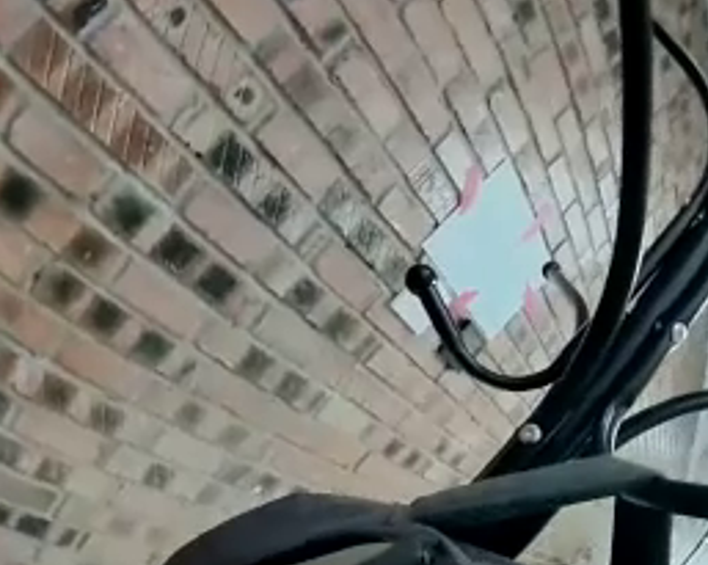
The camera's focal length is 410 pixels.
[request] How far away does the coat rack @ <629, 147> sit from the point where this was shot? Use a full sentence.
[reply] From where the picture was taken, the coat rack @ <629, 147> is about 15.7 cm away.
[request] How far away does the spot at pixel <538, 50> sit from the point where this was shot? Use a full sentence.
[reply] From where the picture was taken, the spot at pixel <538, 50> is about 60.4 cm away.
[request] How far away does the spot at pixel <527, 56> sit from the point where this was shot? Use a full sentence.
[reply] From where the picture was taken, the spot at pixel <527, 56> is about 59.9 cm away.
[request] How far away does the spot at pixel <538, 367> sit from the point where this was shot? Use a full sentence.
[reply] From where the picture was taken, the spot at pixel <538, 367> is about 93.6 cm away.
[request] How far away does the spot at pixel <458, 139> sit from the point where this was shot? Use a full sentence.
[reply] From where the picture was taken, the spot at pixel <458, 139> is about 60.8 cm away.
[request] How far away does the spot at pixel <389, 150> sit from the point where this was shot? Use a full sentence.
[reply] From where the picture was taken, the spot at pixel <389, 150> is about 57.2 cm away.
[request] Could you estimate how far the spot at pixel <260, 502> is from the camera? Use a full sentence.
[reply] The camera is separated from the spot at pixel <260, 502> by 69.7 cm.
